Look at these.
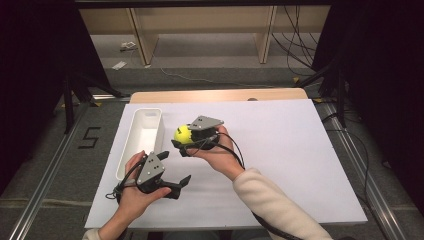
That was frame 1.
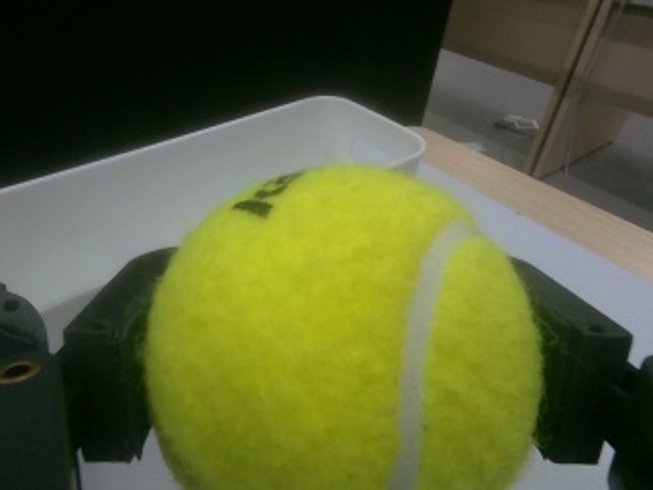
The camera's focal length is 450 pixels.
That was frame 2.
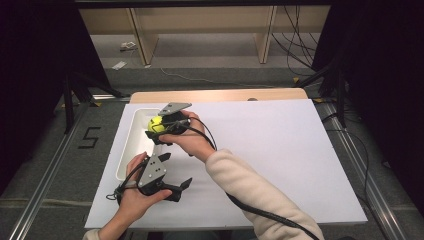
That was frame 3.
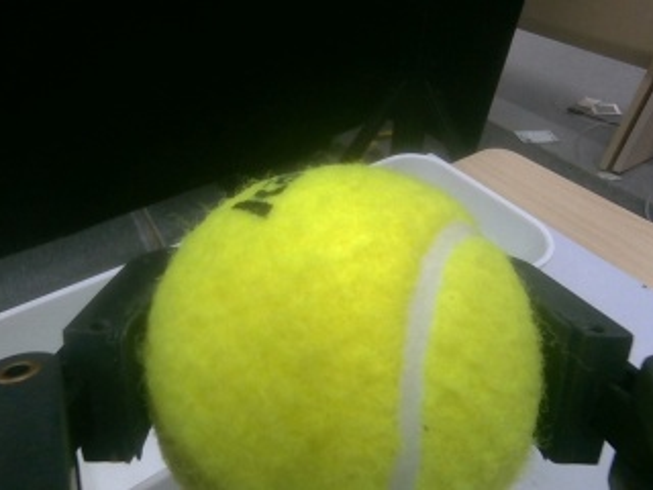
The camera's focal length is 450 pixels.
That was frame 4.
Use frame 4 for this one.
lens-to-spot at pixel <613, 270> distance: 32.4 cm
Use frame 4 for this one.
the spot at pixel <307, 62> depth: 111.9 cm
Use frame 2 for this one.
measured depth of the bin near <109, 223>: 24.6 cm
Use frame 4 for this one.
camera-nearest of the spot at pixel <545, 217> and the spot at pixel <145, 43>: the spot at pixel <545, 217>
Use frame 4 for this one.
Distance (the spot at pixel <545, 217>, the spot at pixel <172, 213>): 117.9 cm
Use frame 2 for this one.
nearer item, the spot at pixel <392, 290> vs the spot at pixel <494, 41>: the spot at pixel <392, 290>
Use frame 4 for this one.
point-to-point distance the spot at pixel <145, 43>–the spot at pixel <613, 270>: 90.8 cm
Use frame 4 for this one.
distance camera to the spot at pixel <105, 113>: 92.2 cm
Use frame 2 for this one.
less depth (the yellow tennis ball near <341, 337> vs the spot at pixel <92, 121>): the yellow tennis ball near <341, 337>
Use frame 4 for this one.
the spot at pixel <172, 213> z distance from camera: 136.2 cm
